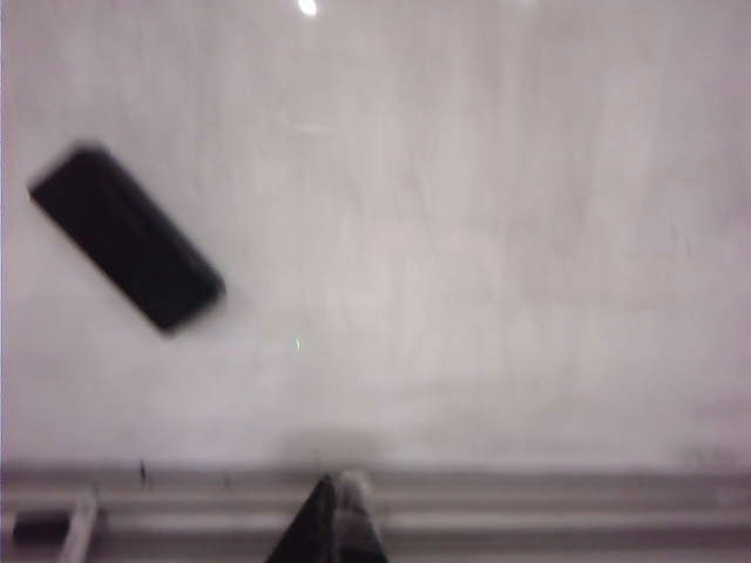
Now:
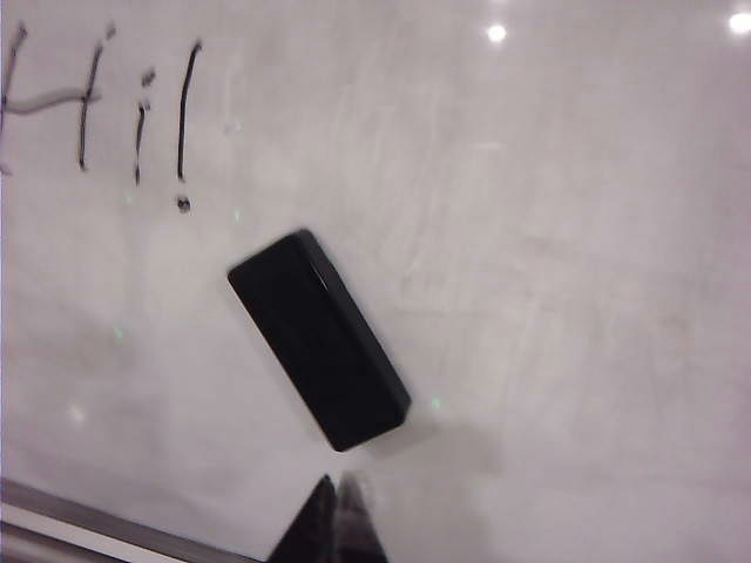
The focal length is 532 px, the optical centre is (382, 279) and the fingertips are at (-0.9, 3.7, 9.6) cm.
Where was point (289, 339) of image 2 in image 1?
[102, 243]
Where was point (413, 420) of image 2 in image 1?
[233, 302]
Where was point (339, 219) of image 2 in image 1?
[126, 134]
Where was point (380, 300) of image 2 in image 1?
[180, 202]
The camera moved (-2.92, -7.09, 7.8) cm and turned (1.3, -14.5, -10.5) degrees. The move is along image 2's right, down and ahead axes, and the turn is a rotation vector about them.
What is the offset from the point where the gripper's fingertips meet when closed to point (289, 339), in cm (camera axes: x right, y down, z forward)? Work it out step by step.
In image 1: (102, 243)
Lens distortion: small
With the camera's turn undone = (102, 243) rotated by (-1.3, 14.5, 10.5) degrees = (265, 224)
Parallax in y = 224 - 339 = -115 px
Pixels from centre = 224 - 279 = -55 px
Depth = (focal length · move down - pixels from centre · move ahead) / parallax = (532 · (-7.09) - (-55) · 7.8) / (-115) = (-3771.88 - (-429)) / (-115) = -3342.88 / (-115) = 29.1 cm
Right of the camera = (x - centre x) · depth / focal length = (289 - 382) · 29.1 / 532 = -5.1 cm
Down from the camera = (y - centre y) · depth / focal length = (339 - 279) · 29.1 / 532 = 3.3 cm
Offset = (right, down, depth) - fingertips = (-5.1, 3.3, 29.1) - (-0.9, 3.7, 9.6) = (-4.2, -0.4, 19.5) cm
Is that point where the fingertips would close? no
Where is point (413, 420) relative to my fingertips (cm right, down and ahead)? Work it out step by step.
In image 1: (233, 302)
Lens distortion: small
With the camera's turn undone = (233, 302) rotated by (-1.3, 14.5, 10.5) degrees = (368, 299)
Parallax in y = 299 - 420 = -121 px
Pixels from centre = 299 - 279 = 20 px
Depth = (focal length · move down - pixels from centre · move ahead) / parallax = (532 · (-7.09) - 20 · 7.8) / (-121) = (-3771.88 - 156) / (-121) = -3927.88 / (-121) = 32.5 cm
Right of the camera = (x - centre x) · depth / focal length = (413 - 382) · 32.5 / 532 = 1.9 cm
Down from the camera = (y - centre y) · depth / focal length = (420 - 279) · 32.5 / 532 = 8.6 cm
Offset = (right, down, depth) - fingertips = (1.9, 8.6, 32.5) - (-0.9, 3.7, 9.6) = (2.8, 4.9, 22.9) cm
Is that point where the fingertips would close? no
